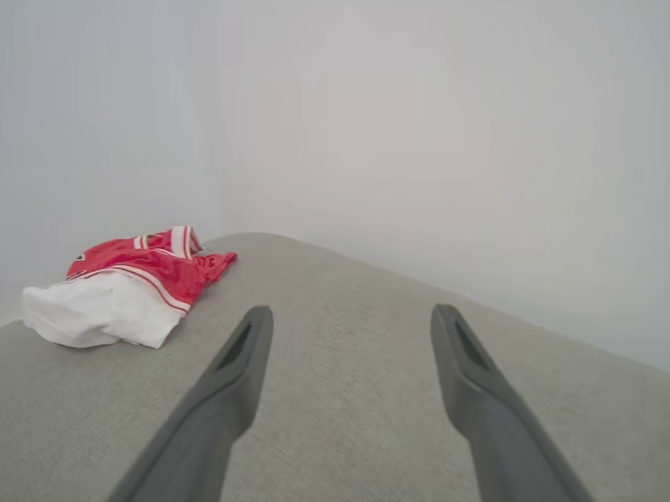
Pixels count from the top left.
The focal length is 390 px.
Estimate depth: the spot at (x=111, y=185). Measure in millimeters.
874 millimeters

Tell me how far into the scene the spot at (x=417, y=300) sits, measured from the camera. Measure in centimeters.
44.7 centimeters

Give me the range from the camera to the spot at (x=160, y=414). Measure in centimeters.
32.0 centimeters

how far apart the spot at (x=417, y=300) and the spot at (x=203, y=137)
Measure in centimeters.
70.2 centimeters

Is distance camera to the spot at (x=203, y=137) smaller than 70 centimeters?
nope

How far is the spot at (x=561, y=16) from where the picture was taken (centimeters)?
40.2 centimeters

